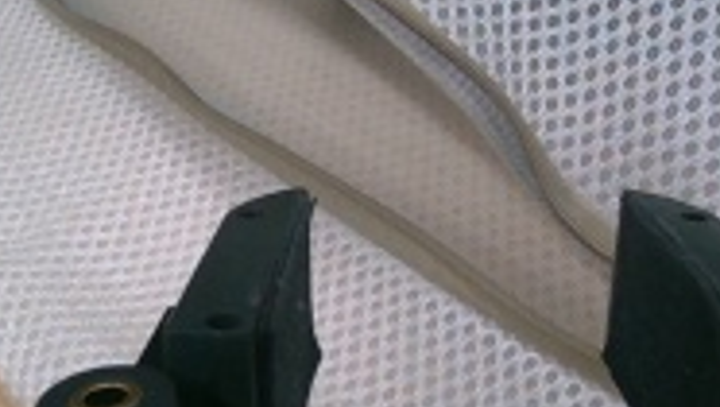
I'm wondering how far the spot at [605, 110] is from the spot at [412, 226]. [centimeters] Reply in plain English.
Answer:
The straight-line distance between the spot at [412, 226] and the spot at [605, 110] is 4.9 centimeters.
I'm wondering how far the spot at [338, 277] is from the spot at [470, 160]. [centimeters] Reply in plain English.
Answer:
The straight-line distance between the spot at [470, 160] and the spot at [338, 277] is 4.1 centimeters.
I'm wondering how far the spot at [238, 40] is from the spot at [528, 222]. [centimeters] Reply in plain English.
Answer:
The straight-line distance between the spot at [528, 222] and the spot at [238, 40] is 9.6 centimeters.
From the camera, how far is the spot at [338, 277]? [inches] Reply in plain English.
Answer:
The spot at [338, 277] has a depth from the camera of 7.2 inches.
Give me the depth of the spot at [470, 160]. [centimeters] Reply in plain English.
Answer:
The camera sees the spot at [470, 160] at a depth of 19.5 centimeters.
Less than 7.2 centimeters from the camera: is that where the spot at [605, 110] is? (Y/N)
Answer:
N
